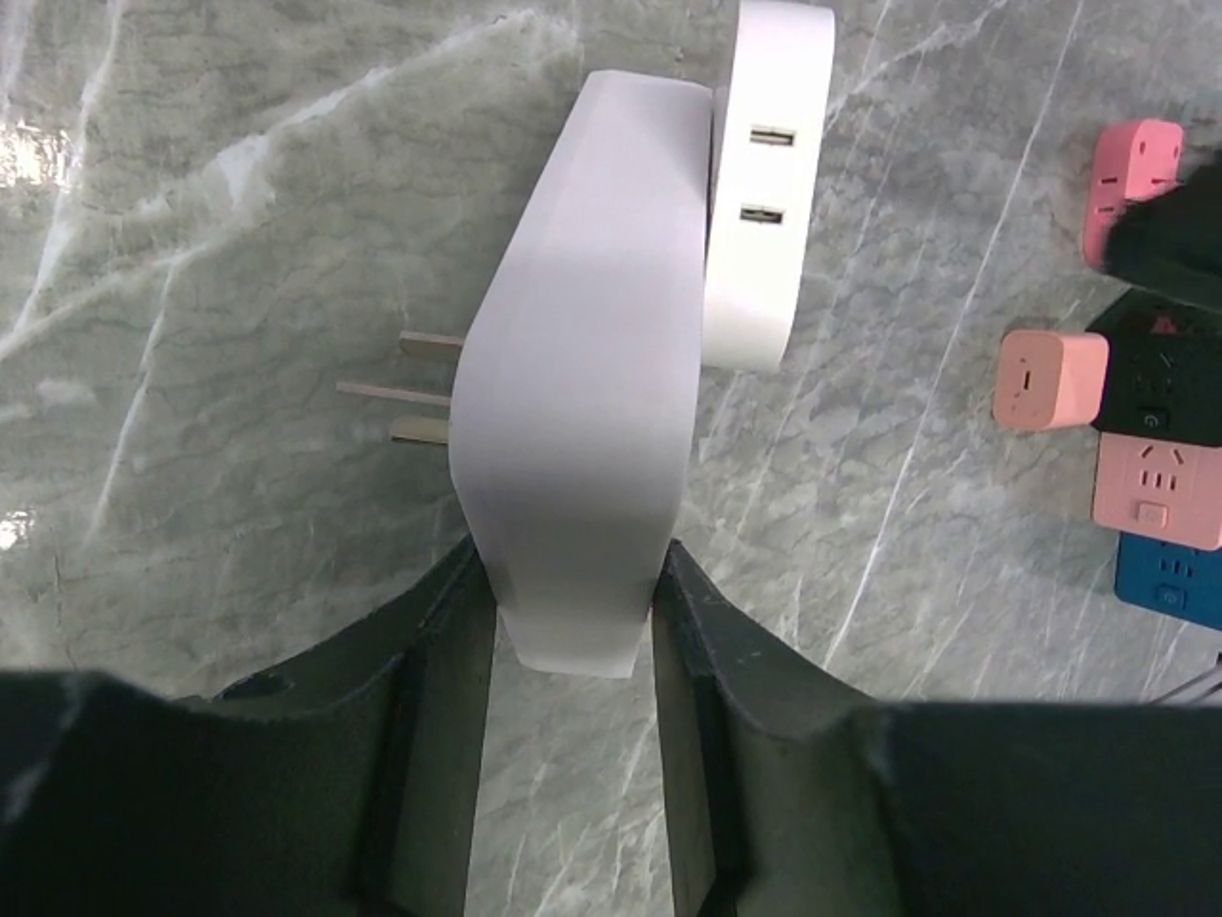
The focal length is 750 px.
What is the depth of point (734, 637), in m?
0.093
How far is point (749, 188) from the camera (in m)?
0.123
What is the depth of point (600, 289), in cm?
10.3
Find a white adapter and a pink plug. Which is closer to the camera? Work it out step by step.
White adapter: at (770, 100), depth: about 12.1 cm
Pink plug: at (1051, 371), depth: about 31.1 cm
Depths: 12.1 < 31.1
Closer: white adapter
